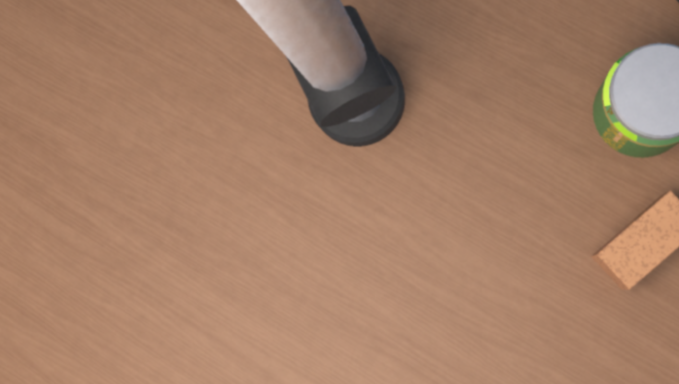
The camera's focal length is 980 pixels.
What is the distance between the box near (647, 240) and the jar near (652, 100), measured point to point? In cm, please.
Roughly 12.7 cm.
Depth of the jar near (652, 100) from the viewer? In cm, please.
Roughly 82.5 cm.
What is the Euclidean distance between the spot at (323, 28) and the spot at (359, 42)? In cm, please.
Roughly 12.8 cm.
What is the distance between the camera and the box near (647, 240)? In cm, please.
Roughly 86.9 cm.
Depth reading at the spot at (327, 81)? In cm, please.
Roughly 74.7 cm.
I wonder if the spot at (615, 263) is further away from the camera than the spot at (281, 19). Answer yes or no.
Yes.
